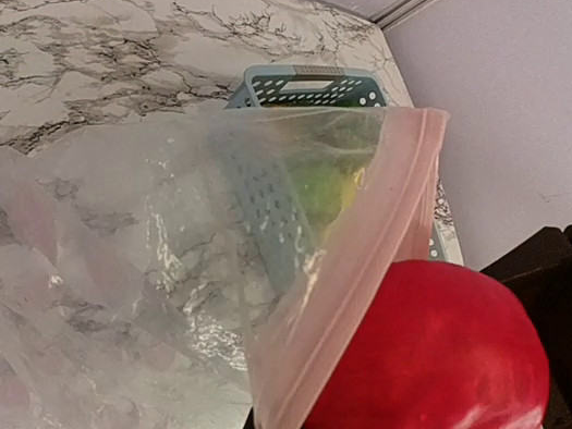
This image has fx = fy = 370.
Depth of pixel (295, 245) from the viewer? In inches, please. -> 12.4 inches
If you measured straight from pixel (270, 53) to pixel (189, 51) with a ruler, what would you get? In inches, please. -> 4.7 inches
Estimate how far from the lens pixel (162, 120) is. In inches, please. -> 12.7 inches
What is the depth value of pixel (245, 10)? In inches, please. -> 17.2 inches
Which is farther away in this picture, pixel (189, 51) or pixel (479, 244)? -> pixel (479, 244)
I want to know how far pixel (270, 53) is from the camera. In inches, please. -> 17.4 inches
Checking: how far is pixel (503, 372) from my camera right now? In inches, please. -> 2.5 inches
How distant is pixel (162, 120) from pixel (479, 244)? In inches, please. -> 23.7 inches
